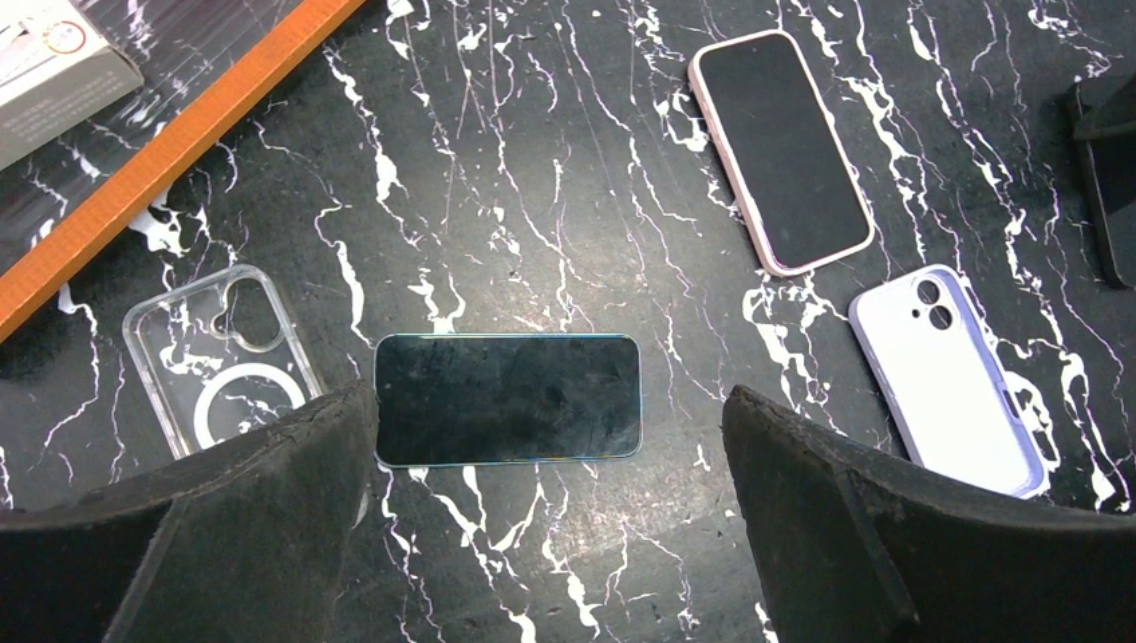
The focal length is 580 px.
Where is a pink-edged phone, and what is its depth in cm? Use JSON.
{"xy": [784, 148], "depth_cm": 35.5}
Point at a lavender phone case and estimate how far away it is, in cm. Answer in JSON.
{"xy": [945, 375], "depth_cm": 35.9}
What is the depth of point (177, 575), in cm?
7.1
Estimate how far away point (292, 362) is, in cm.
31.1
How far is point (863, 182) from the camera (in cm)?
37.3
